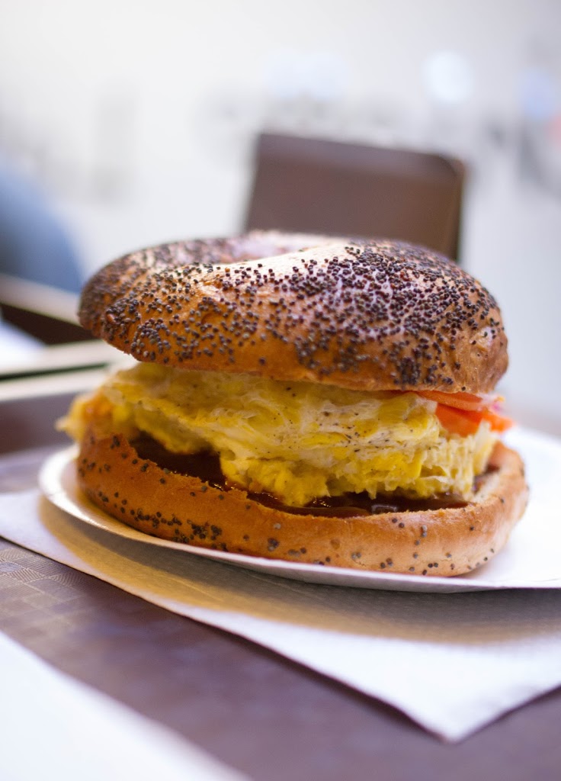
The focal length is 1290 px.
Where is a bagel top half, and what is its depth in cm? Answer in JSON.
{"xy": [303, 313], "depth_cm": 32.4}
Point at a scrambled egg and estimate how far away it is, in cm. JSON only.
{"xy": [294, 432], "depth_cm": 33.1}
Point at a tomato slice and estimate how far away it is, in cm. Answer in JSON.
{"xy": [469, 419], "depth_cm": 35.4}
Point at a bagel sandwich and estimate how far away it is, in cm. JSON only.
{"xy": [302, 403], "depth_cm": 33.1}
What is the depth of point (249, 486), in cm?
33.3
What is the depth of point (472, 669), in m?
0.296
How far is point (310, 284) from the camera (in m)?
0.330
